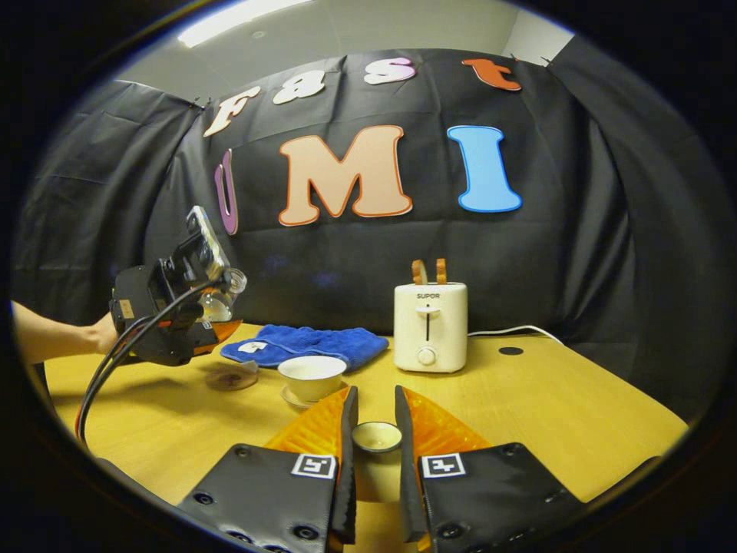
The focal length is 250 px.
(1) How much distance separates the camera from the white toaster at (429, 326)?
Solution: around 385 mm
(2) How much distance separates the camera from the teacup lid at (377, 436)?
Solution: around 98 mm
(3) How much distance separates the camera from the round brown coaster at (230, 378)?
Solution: around 347 mm
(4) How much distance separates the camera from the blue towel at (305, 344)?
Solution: around 497 mm
